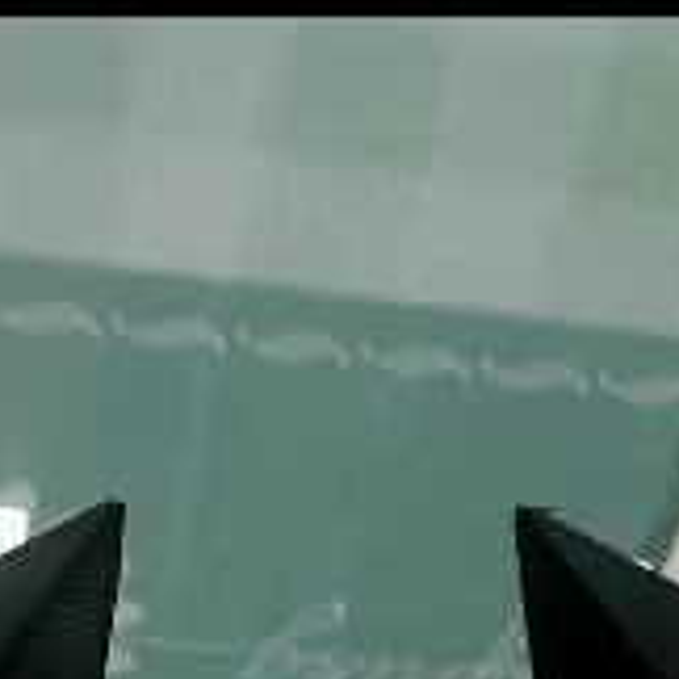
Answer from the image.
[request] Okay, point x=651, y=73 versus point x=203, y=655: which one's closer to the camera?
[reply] Point x=651, y=73
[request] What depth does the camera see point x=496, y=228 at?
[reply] 0.277 m
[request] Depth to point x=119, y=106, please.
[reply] 0.262 m
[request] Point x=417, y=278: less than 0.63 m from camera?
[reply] Yes
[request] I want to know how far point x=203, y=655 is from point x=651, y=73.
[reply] 0.222 m
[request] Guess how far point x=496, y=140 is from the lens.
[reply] 0.268 m
